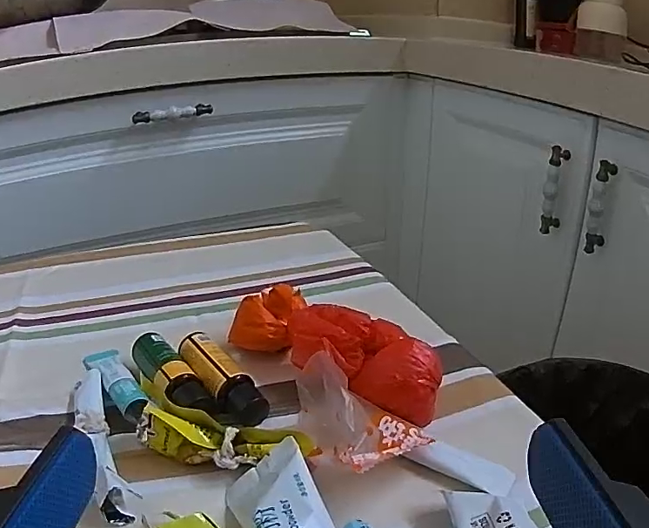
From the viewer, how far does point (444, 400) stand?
0.288 metres

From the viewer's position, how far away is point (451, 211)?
2.837 ft

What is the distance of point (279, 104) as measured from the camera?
2.662 ft

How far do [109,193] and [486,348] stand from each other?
25.40 inches

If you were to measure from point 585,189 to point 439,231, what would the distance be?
1.059ft

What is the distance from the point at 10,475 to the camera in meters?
0.222

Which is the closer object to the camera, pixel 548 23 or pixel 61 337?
pixel 61 337

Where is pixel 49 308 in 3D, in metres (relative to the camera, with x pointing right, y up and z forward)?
(-0.215, -0.034, 0.377)

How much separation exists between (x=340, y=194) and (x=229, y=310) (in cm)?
57.7

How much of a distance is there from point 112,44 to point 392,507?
724 millimetres

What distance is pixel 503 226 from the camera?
2.503 feet

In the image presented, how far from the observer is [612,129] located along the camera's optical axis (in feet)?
1.814

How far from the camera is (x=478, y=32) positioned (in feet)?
3.199

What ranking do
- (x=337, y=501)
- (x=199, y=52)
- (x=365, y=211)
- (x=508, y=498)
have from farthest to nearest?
(x=365, y=211), (x=199, y=52), (x=337, y=501), (x=508, y=498)

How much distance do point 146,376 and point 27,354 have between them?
4.11 inches

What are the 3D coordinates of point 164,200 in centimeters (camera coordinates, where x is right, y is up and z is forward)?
(-24.4, 9.8, 79.0)

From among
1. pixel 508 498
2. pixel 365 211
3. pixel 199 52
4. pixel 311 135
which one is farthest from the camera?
pixel 365 211

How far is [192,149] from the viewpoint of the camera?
77.8cm

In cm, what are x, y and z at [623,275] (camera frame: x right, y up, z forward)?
(36.6, -1.2, 58.2)

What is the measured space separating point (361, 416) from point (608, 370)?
316 mm

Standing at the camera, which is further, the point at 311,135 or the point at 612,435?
the point at 311,135

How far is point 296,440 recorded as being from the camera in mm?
227

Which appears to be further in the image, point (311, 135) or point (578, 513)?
point (311, 135)
